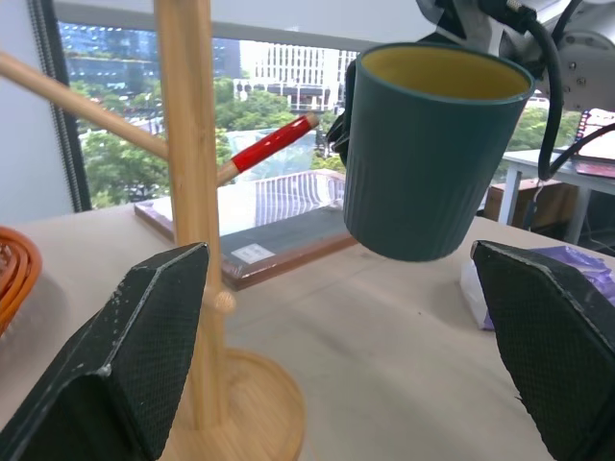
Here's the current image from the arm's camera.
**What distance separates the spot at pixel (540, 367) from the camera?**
7.3 centimeters

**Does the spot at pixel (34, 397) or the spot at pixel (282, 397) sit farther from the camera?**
the spot at pixel (282, 397)

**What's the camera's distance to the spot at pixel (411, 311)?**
37.4 centimeters

